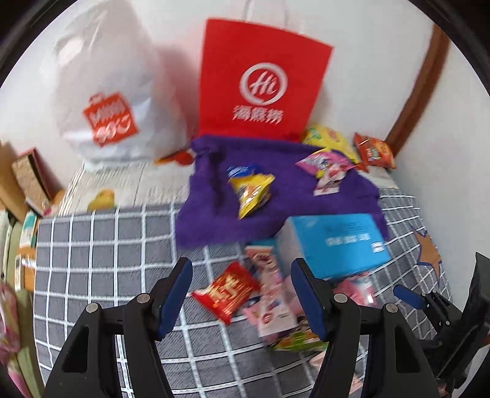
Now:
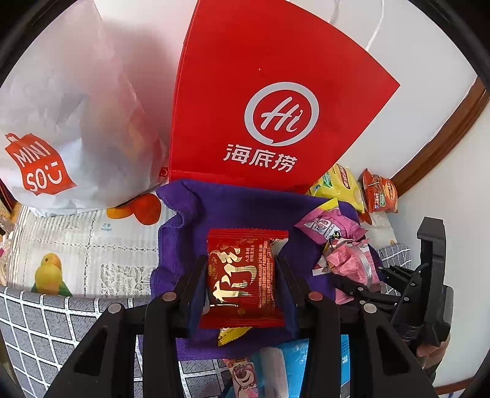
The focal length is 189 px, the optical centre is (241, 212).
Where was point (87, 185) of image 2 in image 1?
[146, 131]
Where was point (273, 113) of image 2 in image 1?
[258, 82]
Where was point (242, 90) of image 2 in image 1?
[236, 72]
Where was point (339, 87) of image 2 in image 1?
[293, 59]
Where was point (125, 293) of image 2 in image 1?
[167, 202]
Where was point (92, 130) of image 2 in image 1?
[155, 95]
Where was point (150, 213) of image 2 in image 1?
[186, 159]
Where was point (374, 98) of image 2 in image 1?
[320, 61]
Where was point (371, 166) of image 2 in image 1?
[360, 130]
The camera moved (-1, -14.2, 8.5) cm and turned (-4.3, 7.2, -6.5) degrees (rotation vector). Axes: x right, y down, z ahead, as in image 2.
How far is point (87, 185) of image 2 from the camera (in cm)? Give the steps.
Same point in image 1: (146, 131)
Lens distortion: too large to triangulate
Estimated depth ~ 15.0 cm
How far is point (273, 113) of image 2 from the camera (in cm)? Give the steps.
Same point in image 1: (258, 82)
Lens distortion: too large to triangulate
Estimated depth ~ 17.5 cm
